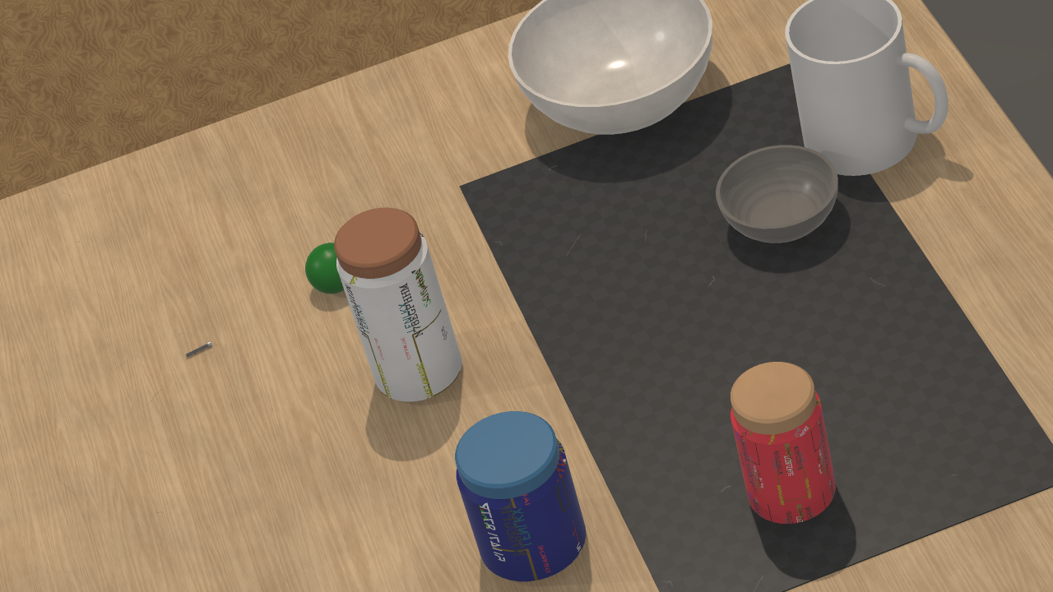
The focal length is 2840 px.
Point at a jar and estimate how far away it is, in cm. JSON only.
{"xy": [397, 304], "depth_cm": 203.1}
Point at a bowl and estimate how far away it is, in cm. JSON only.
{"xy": [610, 60], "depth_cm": 233.4}
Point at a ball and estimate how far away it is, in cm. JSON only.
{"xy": [323, 270], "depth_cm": 218.2}
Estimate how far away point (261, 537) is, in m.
2.040
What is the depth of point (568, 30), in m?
2.330
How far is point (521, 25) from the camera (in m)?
2.296
